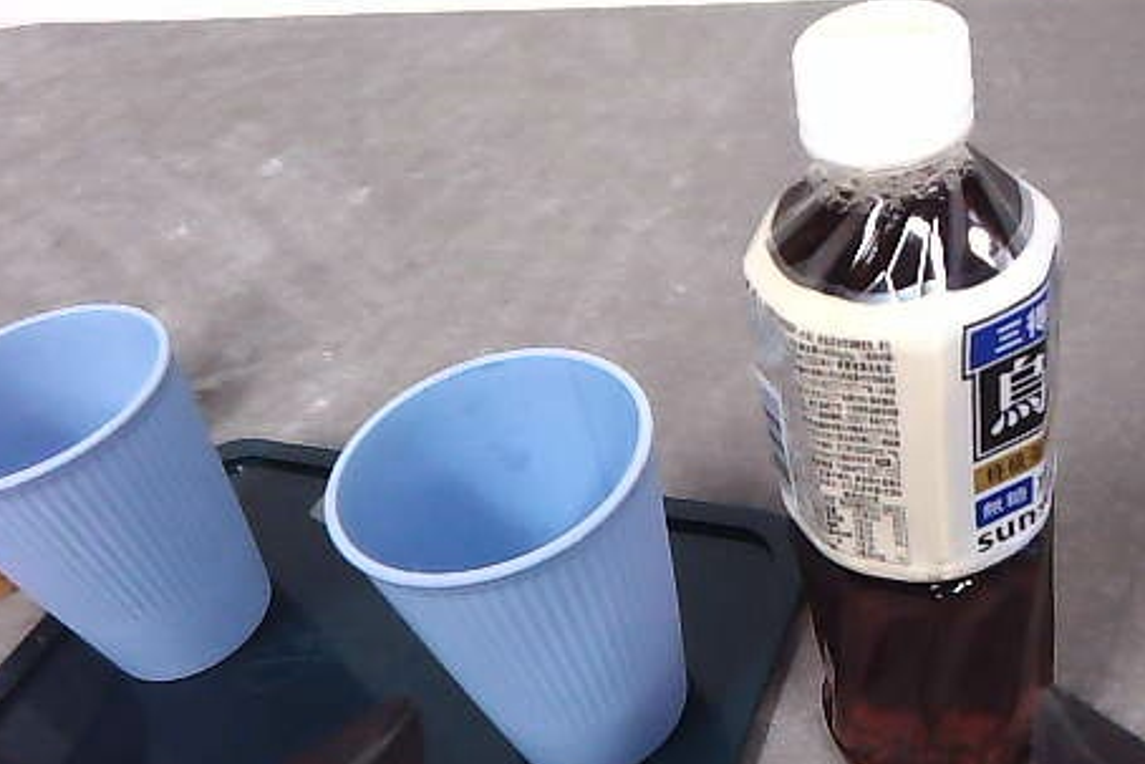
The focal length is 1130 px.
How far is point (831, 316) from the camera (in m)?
0.203
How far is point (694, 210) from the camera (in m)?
0.545
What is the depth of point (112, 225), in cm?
62.3
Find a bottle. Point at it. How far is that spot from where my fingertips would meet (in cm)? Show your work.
Where the fingertips would meet: at (735, 730), depth ≈ 12.3 cm
Bottle: at (904, 260), depth ≈ 20.0 cm
Forward = object depth − fingertip depth = 20.0 − 12.3 = 7.7 cm
Right of the fingertips ≈ 3.0 cm
Down from the fingertips ≈ -6.4 cm
Distance = √(forward² + right² + down²) = √(7.7² + 3.0² + (-6.4)²) = 10.5 cm
